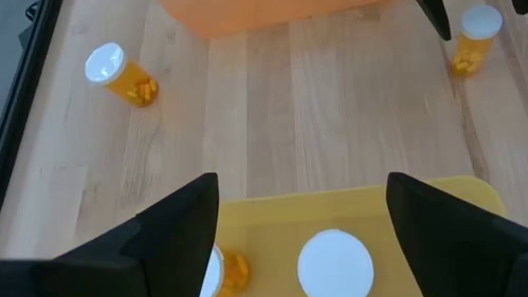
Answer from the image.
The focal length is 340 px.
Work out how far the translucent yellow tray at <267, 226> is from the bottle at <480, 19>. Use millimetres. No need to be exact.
228 millimeters or so.

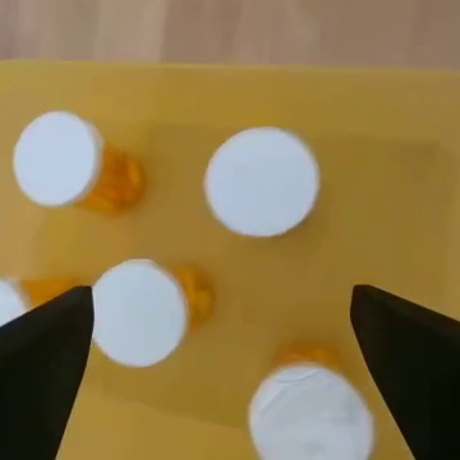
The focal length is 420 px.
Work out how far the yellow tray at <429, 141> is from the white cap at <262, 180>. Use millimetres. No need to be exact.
108 millimeters or so.

